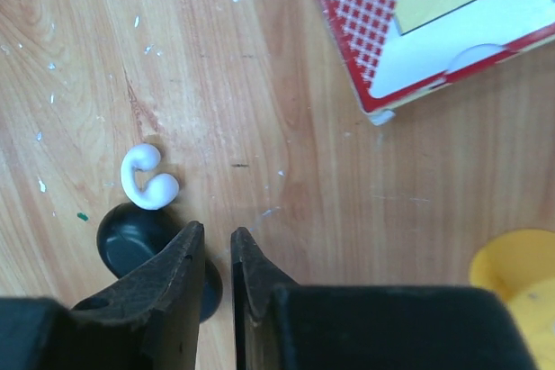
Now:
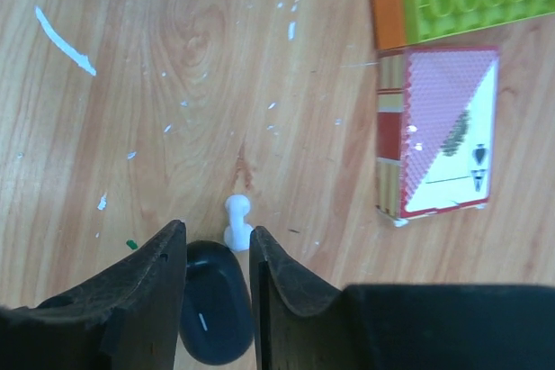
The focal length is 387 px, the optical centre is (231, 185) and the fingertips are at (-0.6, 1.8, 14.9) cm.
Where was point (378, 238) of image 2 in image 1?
[385, 142]
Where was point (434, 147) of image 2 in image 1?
out of view
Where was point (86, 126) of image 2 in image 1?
out of view
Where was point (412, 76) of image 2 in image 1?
out of view
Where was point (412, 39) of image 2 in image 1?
out of view
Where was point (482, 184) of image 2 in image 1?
out of view
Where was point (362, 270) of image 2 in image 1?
[376, 195]
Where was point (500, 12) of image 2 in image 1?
out of view
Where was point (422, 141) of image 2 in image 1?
out of view
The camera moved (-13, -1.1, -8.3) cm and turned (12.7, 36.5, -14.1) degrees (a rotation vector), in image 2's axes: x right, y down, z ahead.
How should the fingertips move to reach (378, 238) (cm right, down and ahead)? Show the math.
Match in image 1: (385, 142)
Lens distortion: small
With the camera's turn undone = (385, 142) rotated by (-12.7, -36.5, 14.1) degrees = (125, 237)
Disparity in x = 125 - 378 = -253 px
Pixels from centre = 125 - 231 = -106 px
Depth = (focal length * move right - pixels from centre * move ahead) / disparity = (387 * (-13) - (-106) * (-8.3)) / (-253) = (-5031 - 879.8) / (-253) = -5910.8 / (-253) = 23.4 cm
Right of the camera = (x - centre x) * depth / focal length = (378 - 231) * 23.4 / 387 = 8.9 cm
Down from the camera = (y - centre y) * depth / focal length = (238 - 185) * 23.4 / 387 = 3.2 cm
From the fingertips = (right, down, depth) - fingertips = (8.9, 3.2, 23.4) - (-0.6, 1.8, 14.9) = (9.5, 1.4, 8.5) cm
If I closed now, would that point be between the fingertips? no
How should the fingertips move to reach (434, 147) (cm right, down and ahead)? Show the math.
Match in image 1: out of view, so can't triangulate
Depth by eye: about 20.8 cm
Right of the camera = (x - centre x) * depth / focal length = (434 - 231) * 20.8 / 387 = 10.9 cm
Down from the camera = (y - centre y) * depth / focal length = (147 - 185) * 20.8 / 387 = -2.0 cm
From the fingertips = (right, down, depth) - fingertips = (10.9, -2.0, 20.8) - (-0.6, 1.8, 14.9) = (11.5, -3.8, 5.9) cm
If I closed now, would that point be between the fingertips? no
